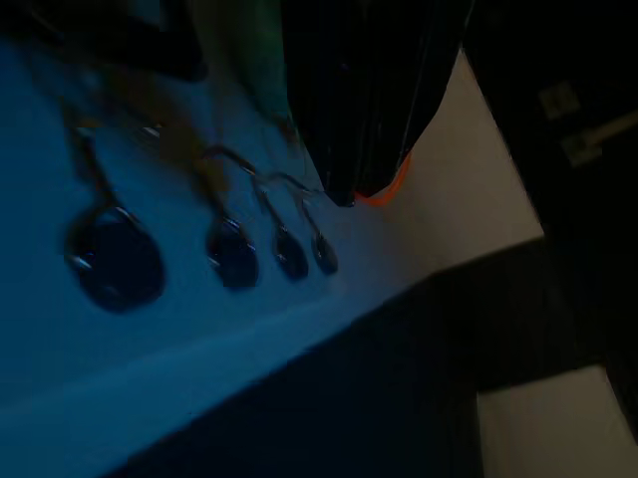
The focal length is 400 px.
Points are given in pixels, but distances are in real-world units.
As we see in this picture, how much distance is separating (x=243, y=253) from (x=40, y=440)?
72 mm

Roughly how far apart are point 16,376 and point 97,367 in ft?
0.04

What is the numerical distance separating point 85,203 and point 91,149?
0.046 feet

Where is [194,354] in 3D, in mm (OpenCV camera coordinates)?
(-28, 25, 92)

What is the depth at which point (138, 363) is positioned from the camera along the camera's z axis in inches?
3.05

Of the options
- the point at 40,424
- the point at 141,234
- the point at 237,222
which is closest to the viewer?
the point at 40,424

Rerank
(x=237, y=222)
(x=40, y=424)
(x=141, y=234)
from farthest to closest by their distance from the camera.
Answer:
(x=237, y=222), (x=141, y=234), (x=40, y=424)

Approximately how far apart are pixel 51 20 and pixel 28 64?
1.2cm

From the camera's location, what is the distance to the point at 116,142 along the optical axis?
0.300ft

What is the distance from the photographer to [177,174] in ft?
0.35

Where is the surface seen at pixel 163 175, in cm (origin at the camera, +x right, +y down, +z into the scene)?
(-3.9, -1.8, 10.1)

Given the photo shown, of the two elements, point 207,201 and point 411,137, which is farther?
point 207,201

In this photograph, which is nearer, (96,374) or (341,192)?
(96,374)

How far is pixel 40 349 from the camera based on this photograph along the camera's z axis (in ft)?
0.20

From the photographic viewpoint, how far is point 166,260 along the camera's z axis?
0.09m

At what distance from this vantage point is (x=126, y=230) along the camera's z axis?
0.09 meters

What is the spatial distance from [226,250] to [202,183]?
0.82 inches

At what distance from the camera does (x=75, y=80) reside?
8.8 centimetres

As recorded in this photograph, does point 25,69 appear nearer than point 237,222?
Yes

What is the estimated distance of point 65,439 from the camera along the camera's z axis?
0.06 m

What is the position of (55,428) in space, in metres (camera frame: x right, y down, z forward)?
(-0.041, 0.029, 0.062)

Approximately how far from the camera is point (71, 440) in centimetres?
6.4
